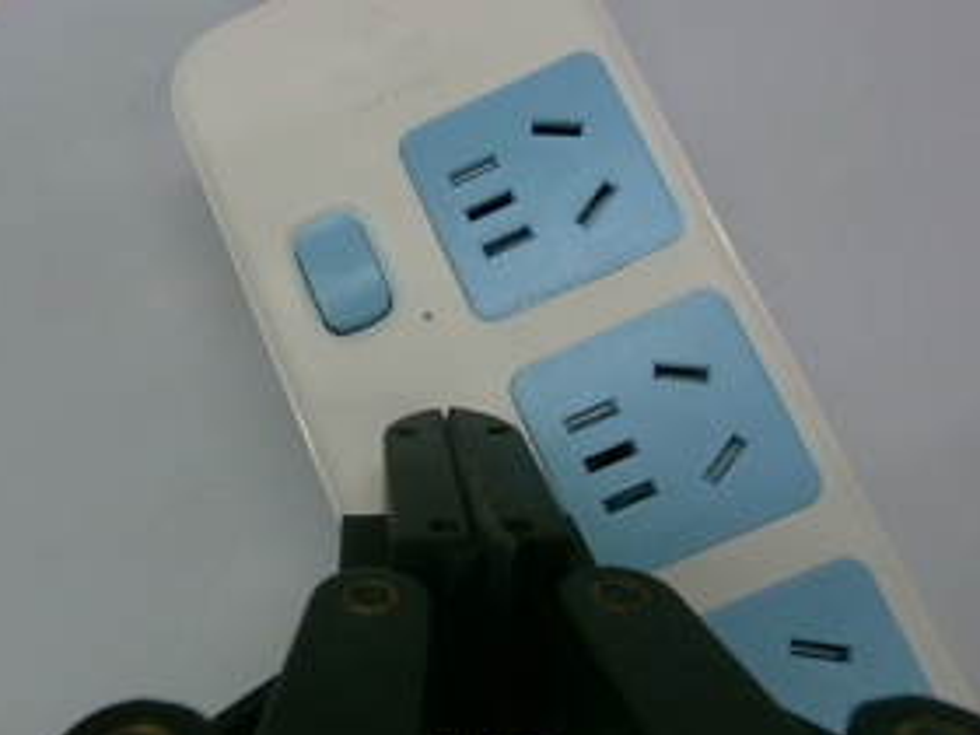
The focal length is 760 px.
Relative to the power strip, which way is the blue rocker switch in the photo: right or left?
left
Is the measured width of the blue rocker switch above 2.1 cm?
no
